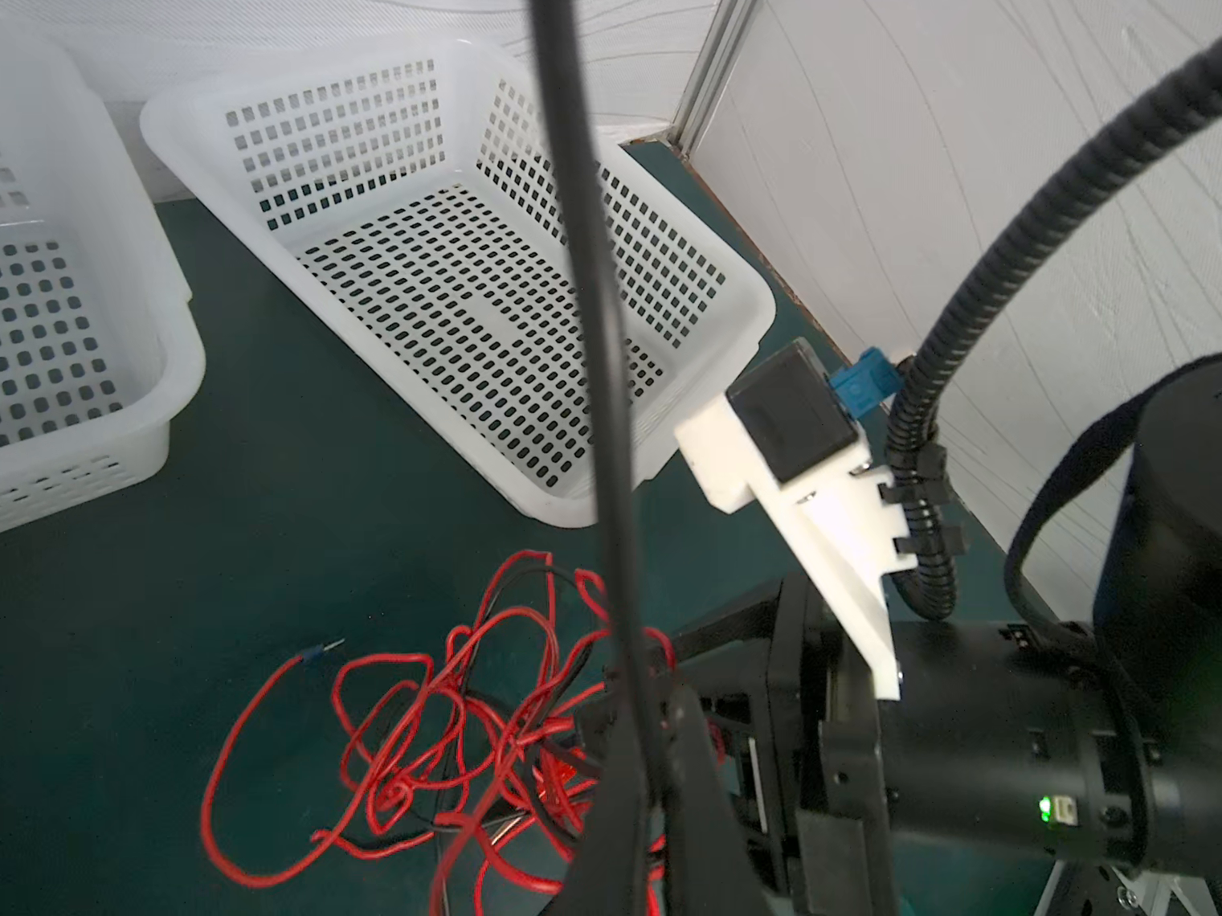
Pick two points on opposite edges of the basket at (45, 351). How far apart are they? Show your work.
Actual size ~ 23.9 cm
Edges: (45, 43), (45, 514)
Size in the image = 514 - 43 = 471 px
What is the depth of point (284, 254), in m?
0.28
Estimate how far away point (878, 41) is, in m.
0.51
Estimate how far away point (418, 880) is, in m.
0.27
